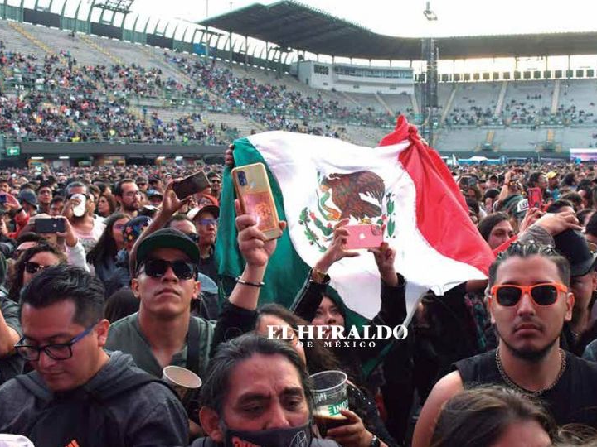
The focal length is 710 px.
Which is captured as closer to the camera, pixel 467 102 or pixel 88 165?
pixel 88 165

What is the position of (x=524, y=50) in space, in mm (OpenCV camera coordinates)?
(19250, -14742, 59854)

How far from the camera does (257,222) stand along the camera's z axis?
2.95 m

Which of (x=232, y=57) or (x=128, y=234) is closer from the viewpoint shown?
(x=128, y=234)

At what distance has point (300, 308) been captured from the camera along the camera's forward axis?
3232 mm

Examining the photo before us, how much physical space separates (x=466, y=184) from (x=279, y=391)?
32.5 ft

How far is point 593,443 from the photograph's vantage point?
5.17 feet

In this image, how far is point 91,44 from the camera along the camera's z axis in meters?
48.3

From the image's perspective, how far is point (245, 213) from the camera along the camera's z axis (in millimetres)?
2986

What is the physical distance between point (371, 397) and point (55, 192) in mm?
10022

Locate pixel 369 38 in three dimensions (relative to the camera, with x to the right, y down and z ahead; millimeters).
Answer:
(5792, -15136, 57995)

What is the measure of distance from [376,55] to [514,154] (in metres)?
16.7

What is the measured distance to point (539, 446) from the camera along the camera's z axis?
1692mm

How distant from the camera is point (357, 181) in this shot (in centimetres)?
521

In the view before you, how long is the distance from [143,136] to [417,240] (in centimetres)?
3542

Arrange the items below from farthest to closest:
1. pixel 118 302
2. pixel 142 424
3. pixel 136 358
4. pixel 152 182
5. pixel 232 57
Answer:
pixel 232 57 > pixel 152 182 > pixel 118 302 > pixel 136 358 > pixel 142 424

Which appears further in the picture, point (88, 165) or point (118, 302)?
point (88, 165)

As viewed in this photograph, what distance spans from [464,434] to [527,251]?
1.06 meters

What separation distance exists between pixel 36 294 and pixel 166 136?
38547 mm

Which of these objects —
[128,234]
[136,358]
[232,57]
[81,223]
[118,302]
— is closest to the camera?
[136,358]

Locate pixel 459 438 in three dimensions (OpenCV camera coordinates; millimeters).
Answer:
(395, 527, 1727)

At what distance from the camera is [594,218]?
5564mm

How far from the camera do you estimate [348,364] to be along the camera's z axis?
3221 mm
